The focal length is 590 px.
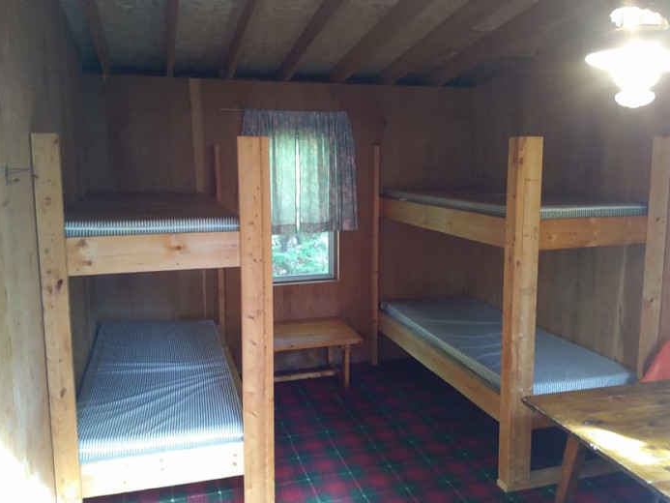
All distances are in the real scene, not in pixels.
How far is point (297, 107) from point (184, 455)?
111 inches

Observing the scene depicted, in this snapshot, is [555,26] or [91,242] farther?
[555,26]

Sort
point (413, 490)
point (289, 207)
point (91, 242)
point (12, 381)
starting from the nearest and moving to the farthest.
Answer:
point (12, 381), point (91, 242), point (413, 490), point (289, 207)

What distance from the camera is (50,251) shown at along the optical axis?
88.6 inches

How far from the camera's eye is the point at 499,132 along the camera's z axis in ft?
15.0

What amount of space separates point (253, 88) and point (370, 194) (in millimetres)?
1227

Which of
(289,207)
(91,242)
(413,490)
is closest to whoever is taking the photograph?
(91,242)

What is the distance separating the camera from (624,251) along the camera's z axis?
332cm

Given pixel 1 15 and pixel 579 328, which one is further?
pixel 579 328

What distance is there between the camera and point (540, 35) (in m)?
3.72

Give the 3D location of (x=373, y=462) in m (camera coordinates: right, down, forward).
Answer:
(0.21, 1.15, 3.23)

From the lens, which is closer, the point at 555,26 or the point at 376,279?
the point at 555,26

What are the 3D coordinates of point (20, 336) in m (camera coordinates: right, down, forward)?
(-1.06, 0.29, 1.98)

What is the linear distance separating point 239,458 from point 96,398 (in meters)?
0.81

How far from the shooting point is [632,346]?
3288mm

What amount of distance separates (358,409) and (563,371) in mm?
1381

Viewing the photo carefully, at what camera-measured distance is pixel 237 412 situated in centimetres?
260

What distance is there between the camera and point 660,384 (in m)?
2.35

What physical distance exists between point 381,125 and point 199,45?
155 centimetres

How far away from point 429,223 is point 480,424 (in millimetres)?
1293

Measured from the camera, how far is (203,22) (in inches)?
137

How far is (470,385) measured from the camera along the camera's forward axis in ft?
10.9

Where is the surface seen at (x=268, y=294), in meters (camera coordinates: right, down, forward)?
(-0.27, 0.18, 2.43)
